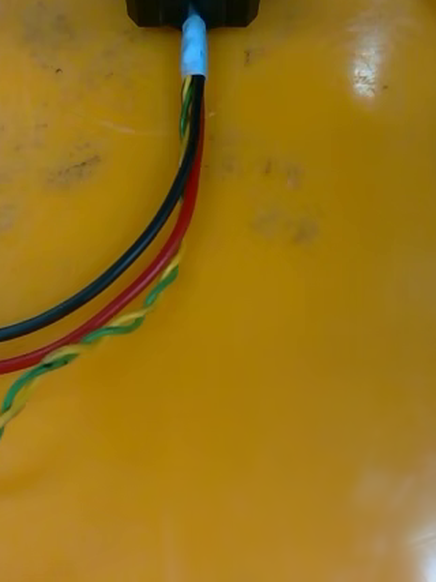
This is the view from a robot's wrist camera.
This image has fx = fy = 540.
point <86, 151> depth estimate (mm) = 86
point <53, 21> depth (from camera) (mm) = 93
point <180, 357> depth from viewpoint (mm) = 78
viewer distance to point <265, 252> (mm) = 84
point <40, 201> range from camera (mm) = 83
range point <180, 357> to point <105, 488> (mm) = 20
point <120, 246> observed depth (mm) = 83
